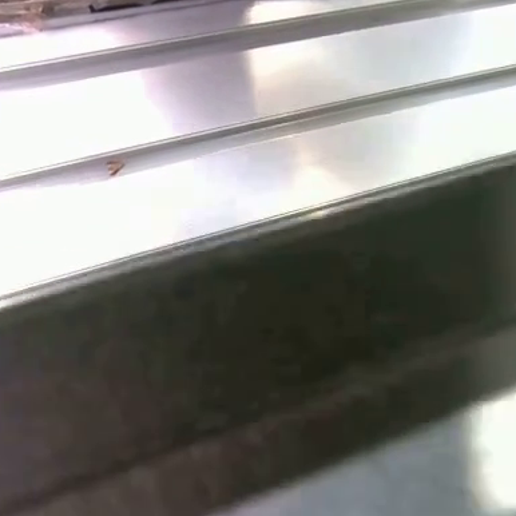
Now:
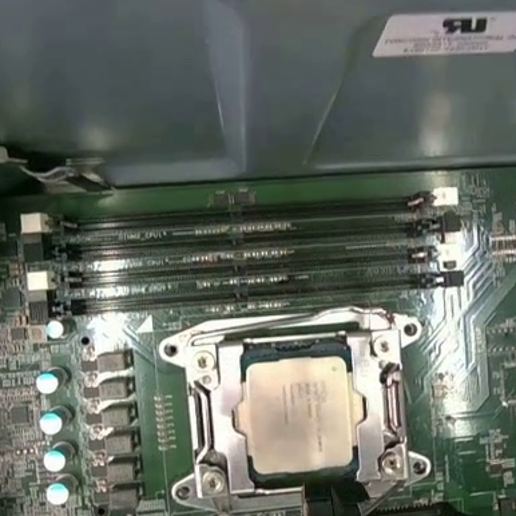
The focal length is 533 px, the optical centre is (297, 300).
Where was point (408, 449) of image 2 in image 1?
out of view
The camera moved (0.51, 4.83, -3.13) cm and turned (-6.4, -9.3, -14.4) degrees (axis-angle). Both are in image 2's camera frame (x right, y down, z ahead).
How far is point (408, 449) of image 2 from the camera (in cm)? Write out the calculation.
In image 1: out of view, so can't triangulate
Depth by eye ≈ 21.3 cm
